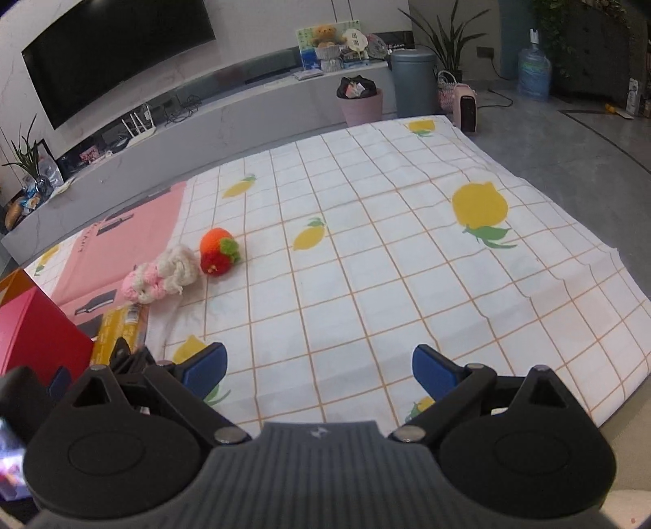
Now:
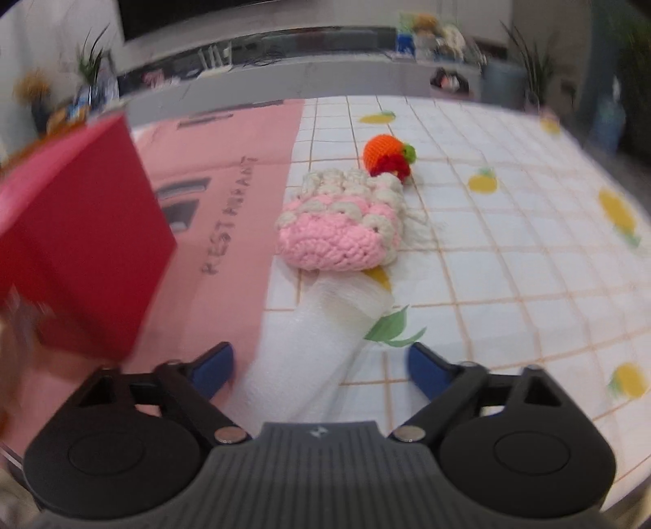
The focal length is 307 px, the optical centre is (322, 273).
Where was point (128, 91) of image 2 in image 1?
[70, 172]
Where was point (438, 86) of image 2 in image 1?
[344, 96]
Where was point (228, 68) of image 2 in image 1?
[152, 131]
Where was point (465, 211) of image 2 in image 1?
[283, 277]
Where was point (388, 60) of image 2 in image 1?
[296, 81]
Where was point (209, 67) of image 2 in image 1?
[135, 134]
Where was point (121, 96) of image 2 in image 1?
[64, 179]
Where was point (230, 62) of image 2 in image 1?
[152, 124]
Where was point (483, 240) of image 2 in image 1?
[292, 303]
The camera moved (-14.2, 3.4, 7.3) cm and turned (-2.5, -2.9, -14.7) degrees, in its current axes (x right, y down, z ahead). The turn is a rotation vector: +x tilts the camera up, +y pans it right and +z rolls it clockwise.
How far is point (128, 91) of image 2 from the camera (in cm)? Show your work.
Same point in image 1: (70, 172)
Lens distortion: too large to triangulate
Estimated depth: about 144.6 cm
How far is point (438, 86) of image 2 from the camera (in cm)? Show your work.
Same point in image 1: (344, 96)
Lens distortion: too large to triangulate
Estimated depth: about 108.3 cm
